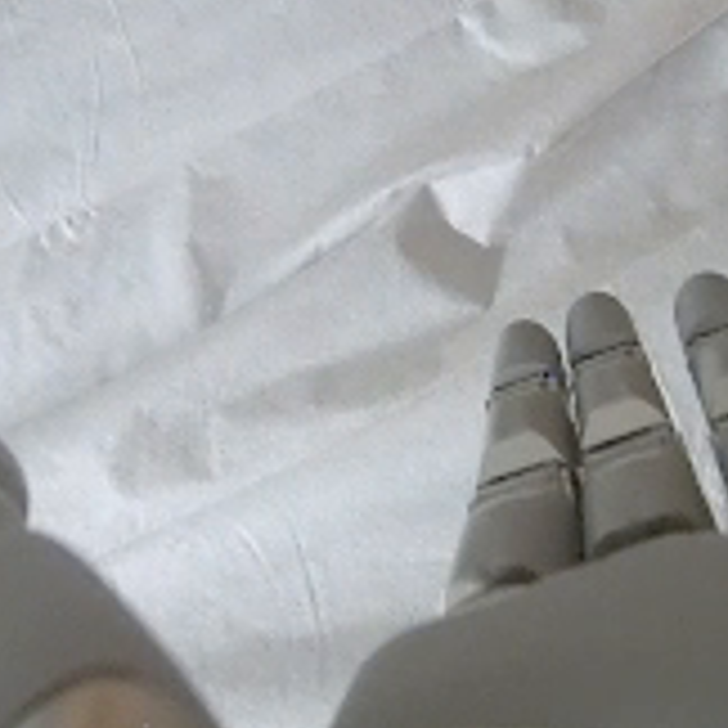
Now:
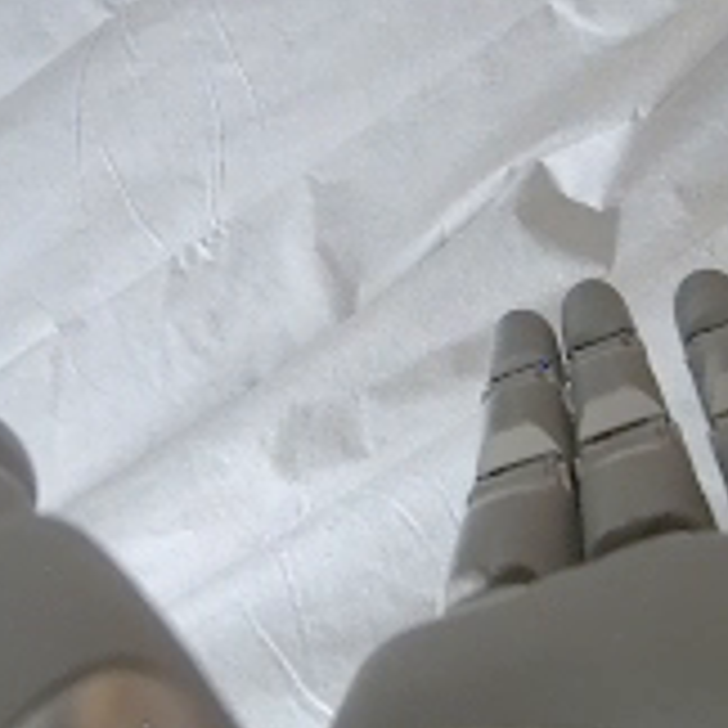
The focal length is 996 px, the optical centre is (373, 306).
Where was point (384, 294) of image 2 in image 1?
[250, 305]
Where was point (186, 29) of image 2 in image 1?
out of view
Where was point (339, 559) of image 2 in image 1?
[173, 581]
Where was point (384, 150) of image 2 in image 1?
[270, 150]
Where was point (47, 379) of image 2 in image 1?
out of view
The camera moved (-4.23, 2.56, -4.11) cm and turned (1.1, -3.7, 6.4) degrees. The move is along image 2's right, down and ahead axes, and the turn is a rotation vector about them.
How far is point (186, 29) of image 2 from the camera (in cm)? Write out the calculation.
Same point in image 1: out of view, so can't triangulate
Estimated depth ~ 75.8 cm
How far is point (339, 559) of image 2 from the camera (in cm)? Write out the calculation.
Same point in image 1: (173, 581)
Lens distortion: small, but non-square pixels can throw off triangulation
Estimated depth ~ 66.5 cm
